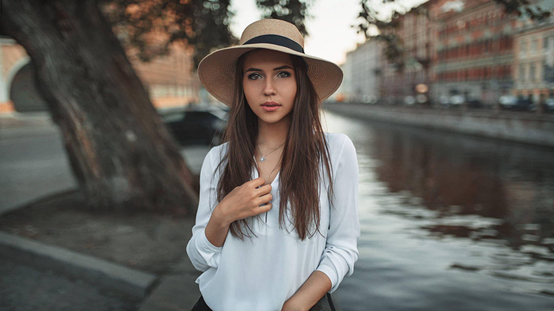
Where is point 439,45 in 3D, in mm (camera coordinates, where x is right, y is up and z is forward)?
(20922, 14190, 56719)

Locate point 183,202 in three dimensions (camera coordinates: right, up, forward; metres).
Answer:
(-1.20, -0.61, 5.65)

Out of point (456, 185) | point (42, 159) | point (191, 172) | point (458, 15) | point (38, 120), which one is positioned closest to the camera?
point (191, 172)

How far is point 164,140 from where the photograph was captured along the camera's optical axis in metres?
5.87

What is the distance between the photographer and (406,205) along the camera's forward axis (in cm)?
797

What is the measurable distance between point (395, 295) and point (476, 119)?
2262cm

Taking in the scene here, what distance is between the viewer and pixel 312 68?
1.71 metres

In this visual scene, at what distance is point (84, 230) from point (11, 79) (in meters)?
32.2

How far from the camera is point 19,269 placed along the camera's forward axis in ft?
13.8

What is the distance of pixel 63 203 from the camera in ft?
20.6

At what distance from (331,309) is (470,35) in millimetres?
46336

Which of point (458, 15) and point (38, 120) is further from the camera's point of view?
point (458, 15)

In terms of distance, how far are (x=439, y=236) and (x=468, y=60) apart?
158 ft

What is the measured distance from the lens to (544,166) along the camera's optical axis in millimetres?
13109

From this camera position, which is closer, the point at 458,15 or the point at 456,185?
the point at 456,185

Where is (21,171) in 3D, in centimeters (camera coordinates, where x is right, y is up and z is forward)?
(-614, -39, 1059)

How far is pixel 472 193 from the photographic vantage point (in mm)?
9102

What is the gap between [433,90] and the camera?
66.7m

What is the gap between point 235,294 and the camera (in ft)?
5.05

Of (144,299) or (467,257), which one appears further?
(467,257)

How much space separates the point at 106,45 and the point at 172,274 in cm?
326

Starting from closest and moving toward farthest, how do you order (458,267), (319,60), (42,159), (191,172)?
(319,60) < (458,267) < (191,172) < (42,159)

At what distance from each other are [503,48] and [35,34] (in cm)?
3726
